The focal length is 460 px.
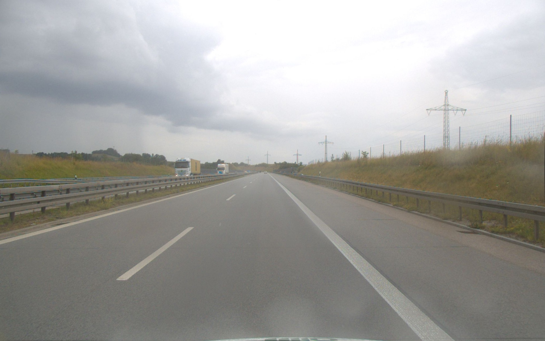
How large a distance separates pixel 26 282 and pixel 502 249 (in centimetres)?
854

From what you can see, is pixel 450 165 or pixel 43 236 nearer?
pixel 43 236

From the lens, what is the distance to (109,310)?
505cm

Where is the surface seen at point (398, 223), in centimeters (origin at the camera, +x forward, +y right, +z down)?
(1343, 356, 154)

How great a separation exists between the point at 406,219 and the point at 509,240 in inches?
168

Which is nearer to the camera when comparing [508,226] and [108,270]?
[108,270]

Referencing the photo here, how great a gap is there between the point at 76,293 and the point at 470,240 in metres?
8.41

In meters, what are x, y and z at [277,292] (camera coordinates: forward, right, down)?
(5.90, 0.01, 1.54)

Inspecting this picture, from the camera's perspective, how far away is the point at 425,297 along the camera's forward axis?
18.4 feet

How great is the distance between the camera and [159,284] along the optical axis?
244 inches

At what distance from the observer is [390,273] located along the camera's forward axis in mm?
6961

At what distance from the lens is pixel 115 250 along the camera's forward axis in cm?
901

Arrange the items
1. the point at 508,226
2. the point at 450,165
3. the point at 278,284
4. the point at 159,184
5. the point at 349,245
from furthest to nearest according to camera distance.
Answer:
the point at 159,184 > the point at 450,165 > the point at 508,226 > the point at 349,245 > the point at 278,284

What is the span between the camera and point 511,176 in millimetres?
16102

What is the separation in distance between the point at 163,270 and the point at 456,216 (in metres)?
10.6

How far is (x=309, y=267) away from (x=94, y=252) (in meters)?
4.14

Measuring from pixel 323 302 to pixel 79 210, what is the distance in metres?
14.6

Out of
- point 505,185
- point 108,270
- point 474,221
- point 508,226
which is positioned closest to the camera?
point 108,270

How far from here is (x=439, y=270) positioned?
717cm

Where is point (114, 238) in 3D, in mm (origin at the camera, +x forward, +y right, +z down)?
(10558, -3747, 1562)

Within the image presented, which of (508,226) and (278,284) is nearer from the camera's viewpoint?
(278,284)

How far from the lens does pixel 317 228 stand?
1231 centimetres

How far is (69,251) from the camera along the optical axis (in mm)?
8827
